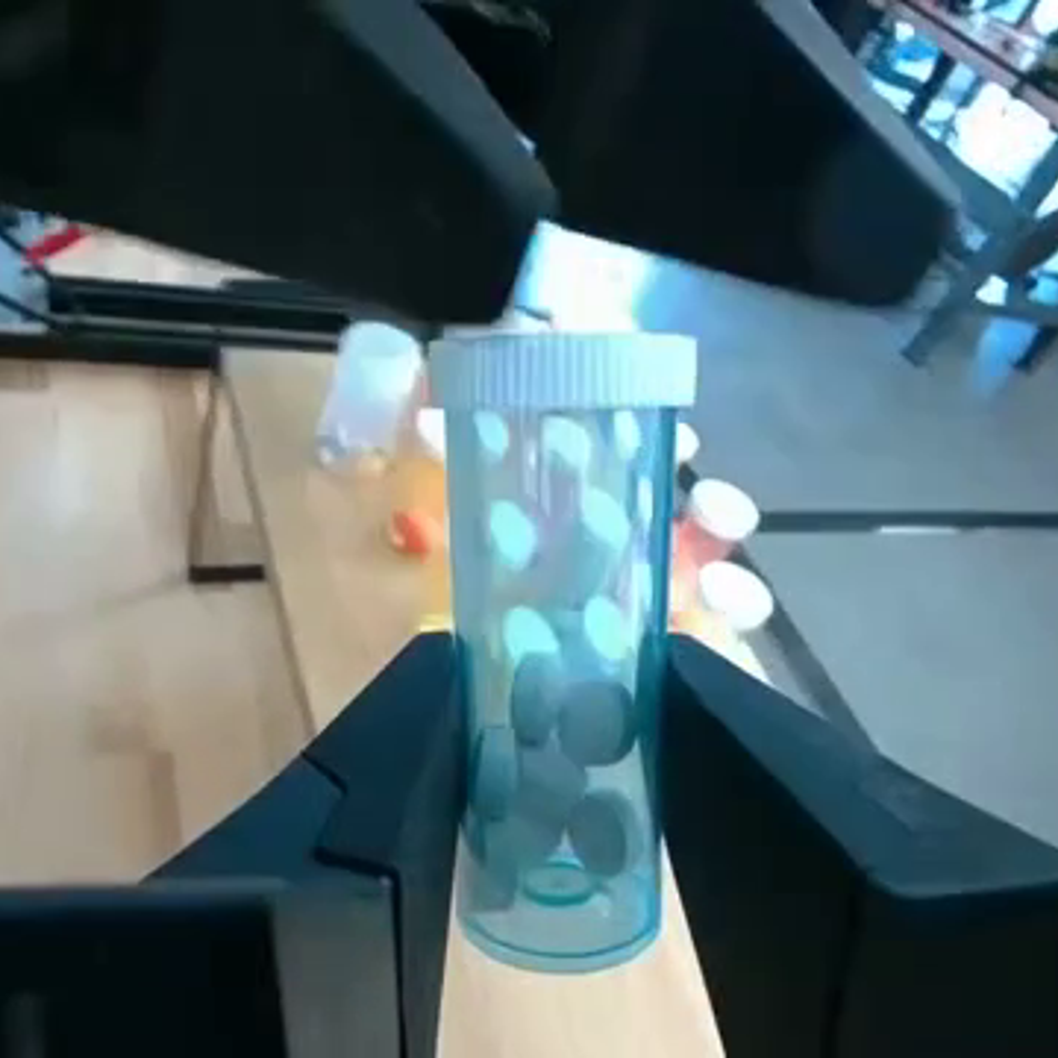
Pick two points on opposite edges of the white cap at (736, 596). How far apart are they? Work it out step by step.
Physical span ≈ 2.7 cm
Edge pixels: (706, 566), (762, 622)
Span in the image = sqrt((762 - 706)^2 + (622 - 566)^2) = 79 px
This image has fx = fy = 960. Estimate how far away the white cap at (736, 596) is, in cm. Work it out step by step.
Distance from the camera = focal length * physical span / span in the image = 960 * 2.7 / 79 = 32.8 cm
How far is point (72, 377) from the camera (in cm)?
62.1
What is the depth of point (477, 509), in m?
0.09
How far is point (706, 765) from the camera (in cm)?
8.4
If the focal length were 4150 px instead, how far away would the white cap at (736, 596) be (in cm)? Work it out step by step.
Distance from the camera = focal length * physical span / span in the image = 4150 * 2.7 / 79 = 141.8 cm
